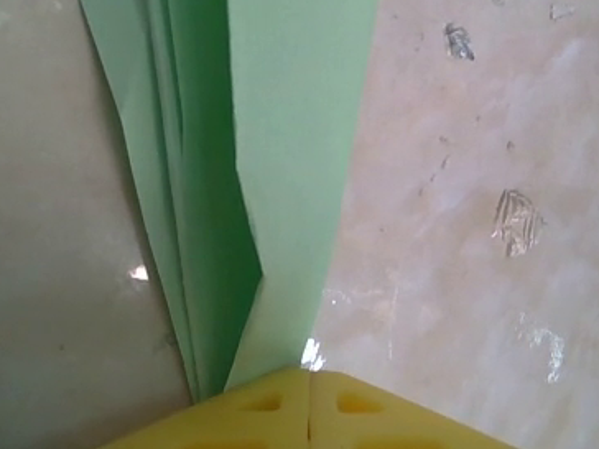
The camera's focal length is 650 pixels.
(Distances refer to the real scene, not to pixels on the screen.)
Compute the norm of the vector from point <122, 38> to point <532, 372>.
12.1 centimeters

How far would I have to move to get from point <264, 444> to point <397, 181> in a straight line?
5.1 centimeters

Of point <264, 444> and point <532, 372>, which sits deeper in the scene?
point <532, 372>

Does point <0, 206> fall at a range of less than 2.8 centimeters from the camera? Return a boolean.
false

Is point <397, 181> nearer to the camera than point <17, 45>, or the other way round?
point <17, 45>

